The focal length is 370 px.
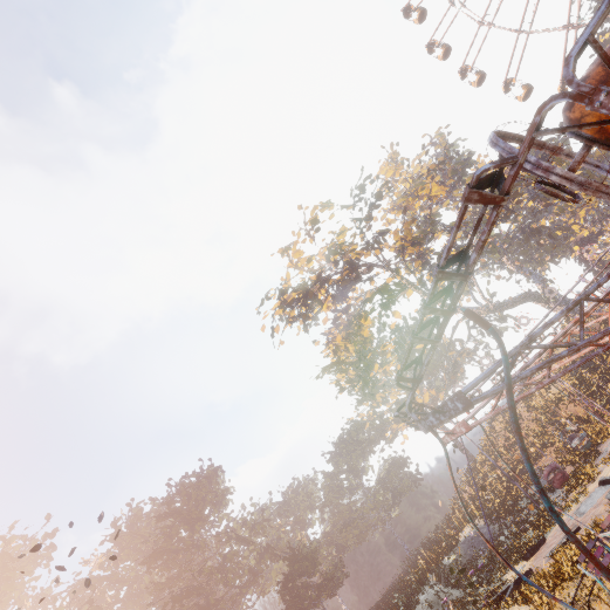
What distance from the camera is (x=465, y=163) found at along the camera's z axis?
4263 cm

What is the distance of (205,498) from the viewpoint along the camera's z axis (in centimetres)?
5265

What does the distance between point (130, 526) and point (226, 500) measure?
25472 millimetres

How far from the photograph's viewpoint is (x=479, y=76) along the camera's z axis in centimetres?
3867

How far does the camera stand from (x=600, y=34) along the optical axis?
6221 centimetres

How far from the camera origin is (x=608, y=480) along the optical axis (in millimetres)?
13595

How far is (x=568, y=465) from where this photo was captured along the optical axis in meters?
22.1

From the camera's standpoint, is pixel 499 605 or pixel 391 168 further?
pixel 391 168

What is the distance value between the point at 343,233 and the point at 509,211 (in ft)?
65.7

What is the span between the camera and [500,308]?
34014 mm

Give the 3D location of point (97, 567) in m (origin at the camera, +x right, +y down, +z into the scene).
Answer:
(-31.47, 39.90, 61.02)

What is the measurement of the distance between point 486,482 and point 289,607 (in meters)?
21.7

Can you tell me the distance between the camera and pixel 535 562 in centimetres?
1393

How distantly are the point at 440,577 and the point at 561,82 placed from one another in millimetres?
41210

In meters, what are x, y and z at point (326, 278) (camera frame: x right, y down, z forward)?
(1.96, -2.47, 32.67)

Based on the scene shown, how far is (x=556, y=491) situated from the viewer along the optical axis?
2068 cm

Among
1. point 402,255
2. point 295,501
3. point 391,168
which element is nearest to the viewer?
point 402,255

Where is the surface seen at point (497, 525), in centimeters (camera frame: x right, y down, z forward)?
(1202, 1361, 2343)

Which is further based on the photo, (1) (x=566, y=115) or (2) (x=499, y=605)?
(2) (x=499, y=605)

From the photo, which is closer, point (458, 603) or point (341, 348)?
point (458, 603)

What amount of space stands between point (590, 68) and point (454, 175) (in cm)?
4823

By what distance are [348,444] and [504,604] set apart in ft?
153

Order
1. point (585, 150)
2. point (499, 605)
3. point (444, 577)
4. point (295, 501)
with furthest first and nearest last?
point (295, 501) → point (444, 577) → point (499, 605) → point (585, 150)
